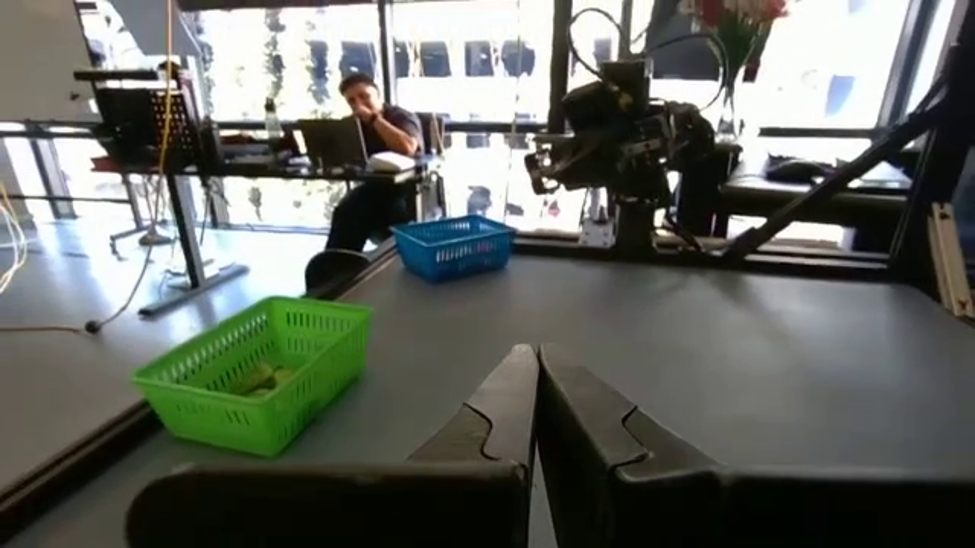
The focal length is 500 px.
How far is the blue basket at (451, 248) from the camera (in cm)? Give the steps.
Actual span ≈ 15.7 cm
Opposite edges: (401, 256), (511, 240)
Span in pixels = sqrt((511 - 401)^2 + (256 - 240)^2) = 111 px
Depth = focal length * actual span / span in pixels = 500 * 15.7 / 111 = 70.7 cm
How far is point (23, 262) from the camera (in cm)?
343.0
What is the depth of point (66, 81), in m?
3.393
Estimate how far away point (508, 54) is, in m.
3.063
